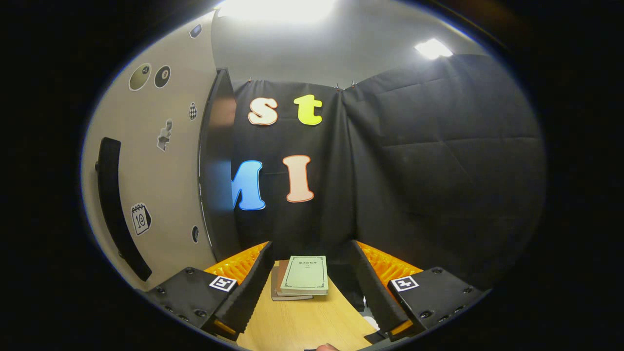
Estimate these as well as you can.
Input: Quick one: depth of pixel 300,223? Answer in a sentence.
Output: Relative to the camera, pixel 300,223 sits at a depth of 90.4 centimetres.
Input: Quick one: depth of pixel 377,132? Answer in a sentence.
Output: Relative to the camera, pixel 377,132 sits at a depth of 79.4 centimetres.
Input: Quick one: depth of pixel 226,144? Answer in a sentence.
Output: Relative to the camera, pixel 226,144 sits at a depth of 55.3 centimetres.
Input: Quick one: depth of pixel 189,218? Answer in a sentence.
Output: Relative to the camera, pixel 189,218 sits at a depth of 24.6 centimetres.
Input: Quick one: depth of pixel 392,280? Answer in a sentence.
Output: Relative to the camera, pixel 392,280 sits at a depth of 6.3 centimetres.
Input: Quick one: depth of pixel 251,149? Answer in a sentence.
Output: Relative to the camera, pixel 251,149 sits at a depth of 83.9 centimetres.
